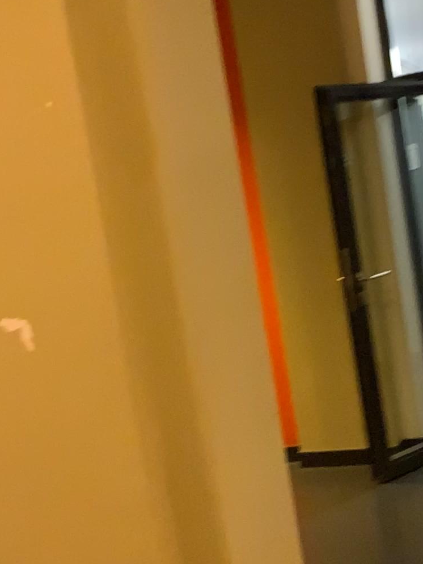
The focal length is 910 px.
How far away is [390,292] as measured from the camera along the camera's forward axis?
472 cm

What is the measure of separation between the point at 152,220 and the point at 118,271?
163 millimetres

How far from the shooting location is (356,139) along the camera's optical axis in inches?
181

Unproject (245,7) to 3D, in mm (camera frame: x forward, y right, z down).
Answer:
(4779, 181, -1451)

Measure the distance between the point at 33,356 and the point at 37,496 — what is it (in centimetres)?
40

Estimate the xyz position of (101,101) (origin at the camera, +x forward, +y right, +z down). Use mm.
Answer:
(2394, -286, -472)

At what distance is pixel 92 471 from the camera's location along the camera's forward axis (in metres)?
2.46

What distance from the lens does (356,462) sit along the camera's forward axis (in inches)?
192

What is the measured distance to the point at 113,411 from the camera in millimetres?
2404

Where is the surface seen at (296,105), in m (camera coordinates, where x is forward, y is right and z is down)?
(4.78, 0.45, -0.94)

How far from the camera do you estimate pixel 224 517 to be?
8.18ft

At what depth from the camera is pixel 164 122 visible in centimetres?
245

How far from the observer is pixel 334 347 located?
4864 mm

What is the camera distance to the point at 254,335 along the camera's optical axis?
111 inches
